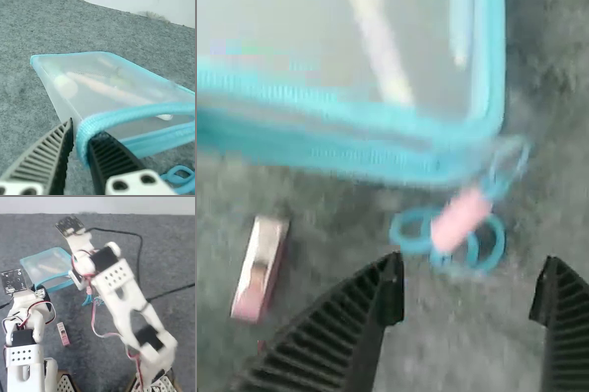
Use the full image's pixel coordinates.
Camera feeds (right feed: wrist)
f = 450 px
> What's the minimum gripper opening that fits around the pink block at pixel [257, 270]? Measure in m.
roughly 0.018 metres
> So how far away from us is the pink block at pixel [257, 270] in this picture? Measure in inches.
roughly 9.8 inches
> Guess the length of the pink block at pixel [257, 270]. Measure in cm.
roughly 6.0 centimetres
